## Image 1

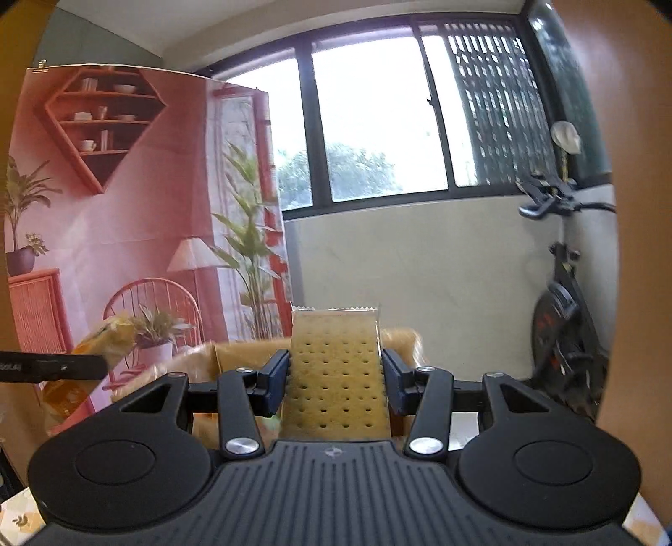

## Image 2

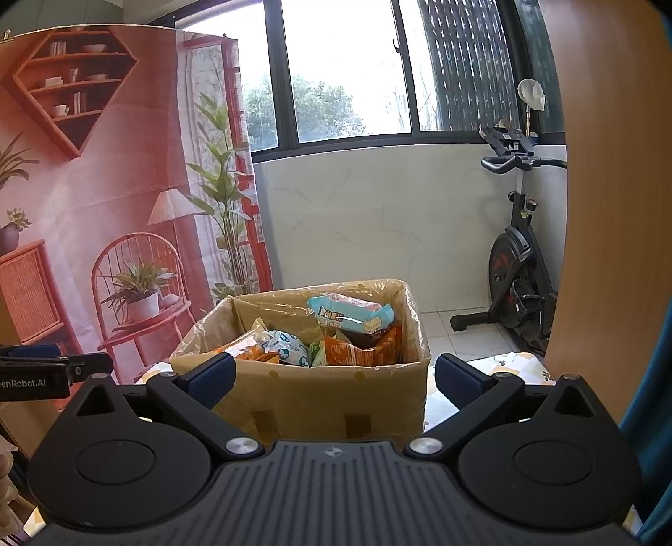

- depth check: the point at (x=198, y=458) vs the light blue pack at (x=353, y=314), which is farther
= light blue pack at (x=353, y=314)
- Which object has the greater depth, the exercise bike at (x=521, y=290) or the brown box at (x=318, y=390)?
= exercise bike
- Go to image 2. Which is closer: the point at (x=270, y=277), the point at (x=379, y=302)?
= point at (x=379, y=302)
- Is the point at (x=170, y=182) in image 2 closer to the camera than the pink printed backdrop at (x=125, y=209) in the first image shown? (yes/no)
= No
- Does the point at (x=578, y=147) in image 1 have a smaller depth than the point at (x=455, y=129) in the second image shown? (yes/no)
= Yes
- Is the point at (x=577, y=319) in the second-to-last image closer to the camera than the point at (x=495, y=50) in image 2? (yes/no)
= Yes
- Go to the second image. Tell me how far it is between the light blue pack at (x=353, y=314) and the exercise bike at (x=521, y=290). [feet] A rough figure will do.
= 3
